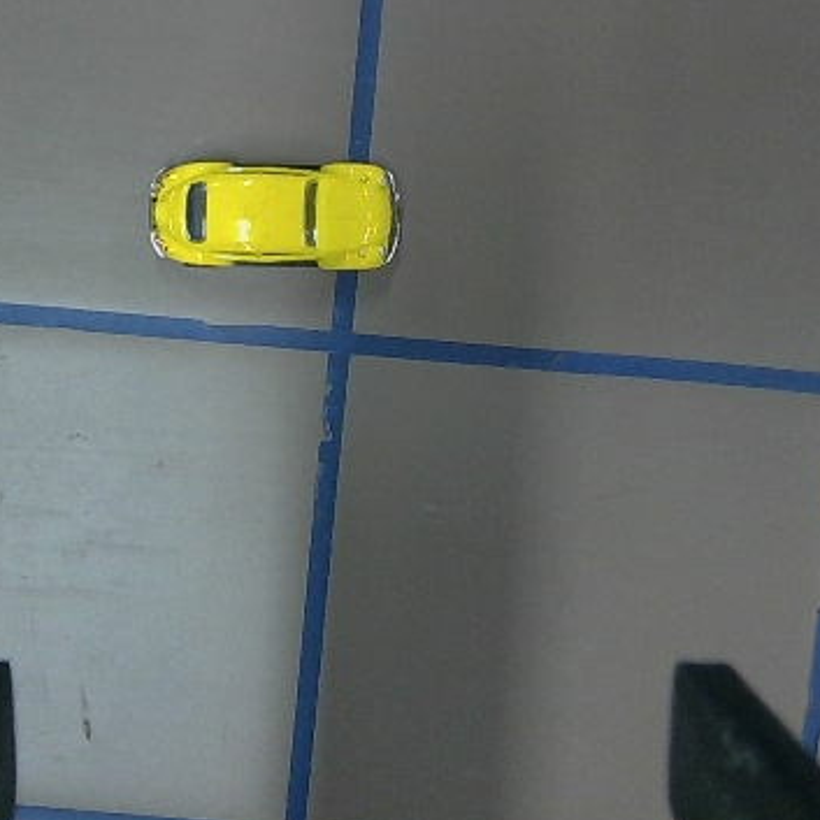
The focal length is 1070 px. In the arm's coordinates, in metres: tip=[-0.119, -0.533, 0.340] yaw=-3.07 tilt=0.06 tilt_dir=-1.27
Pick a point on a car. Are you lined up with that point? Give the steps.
Car: pixel (221, 214)
Where the gripper would land: (287, 391)
Error right in the image ~ -0.028 m
Error up in the image ~ 0.081 m
Image right, in the arm's axes = (cos(yaw), sin(yaw)) = (cos(-3.07), sin(-3.07)) = (-0.997, -0.072)
Image up, in the arm's axes = (-sin(yaw), cos(yaw)) = (0.072, -0.997)
Move = error right * image right + error up * image up = -0.028 * (-0.997, -0.072) + 0.081 * (0.072, -0.997) = (0.034, -0.079) m
Target = tip + move = (-0.119, -0.533) + (0.034, -0.079) = (-0.085, -0.612) m
Length of the move = sqrt(0.034**2 + (-0.079)**2) = 0.086 m
Lined up (within 0.02 m)? 0.086 >= 0.02, so no
